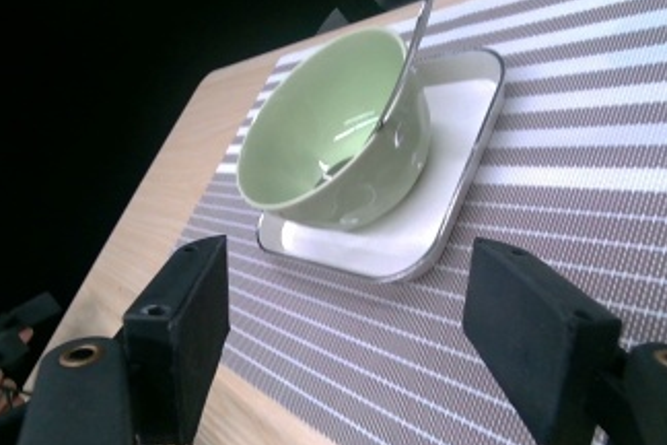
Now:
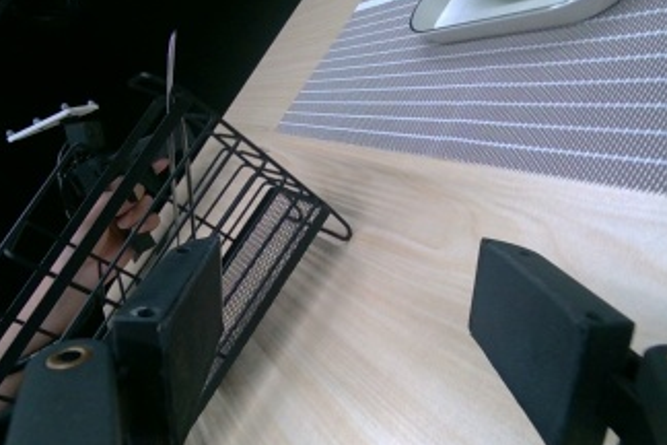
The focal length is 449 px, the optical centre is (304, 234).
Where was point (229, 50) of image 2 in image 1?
[112, 146]
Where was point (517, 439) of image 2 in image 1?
out of view
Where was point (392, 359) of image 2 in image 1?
out of view
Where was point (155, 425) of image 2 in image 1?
on the gripper
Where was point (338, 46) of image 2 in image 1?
[201, 212]
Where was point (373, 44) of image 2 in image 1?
[232, 225]
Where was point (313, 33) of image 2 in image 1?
[180, 184]
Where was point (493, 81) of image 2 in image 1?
[332, 326]
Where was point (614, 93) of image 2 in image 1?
[429, 390]
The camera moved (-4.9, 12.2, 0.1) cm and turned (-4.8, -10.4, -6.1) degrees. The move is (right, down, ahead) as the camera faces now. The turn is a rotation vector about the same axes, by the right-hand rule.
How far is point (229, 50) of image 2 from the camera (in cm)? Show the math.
Match in image 1: (112, 146)
Lens distortion: small
With the camera's turn undone = (112, 146) rotated by (4.8, 10.4, 6.1) degrees = (211, 97)
Disparity in y = 97 - 50 = 47 px
Pixels from centre = 97 - 234 = -137 px
Depth = (focal length * move down - pixels from centre * move ahead) / disparity = (449 * 12.2 - (-137) * 0.1) / 47 = (5477.8 - (-13.7)) / 47 = 5491.5 / 47 = 116.8 cm
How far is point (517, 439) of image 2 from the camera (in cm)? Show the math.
Match in image 1: out of view, so can't triangulate
Estimated depth ≈ 15.4 cm
